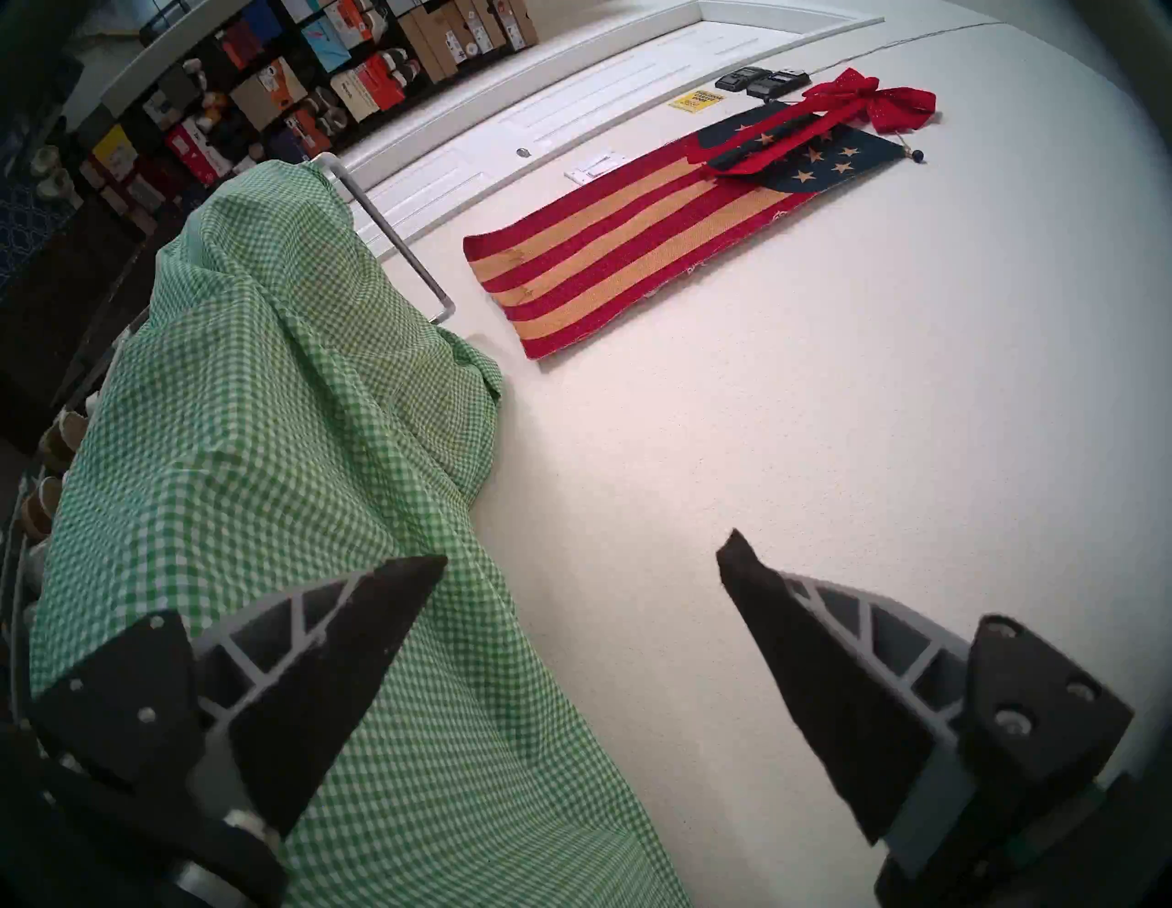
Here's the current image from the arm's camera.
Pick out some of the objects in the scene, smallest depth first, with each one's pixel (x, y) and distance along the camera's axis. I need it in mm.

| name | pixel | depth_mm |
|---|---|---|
| red ribbon bow | [852, 94] | 701 |
| american flag | [564, 270] | 705 |
| yellow sticker | [697, 100] | 915 |

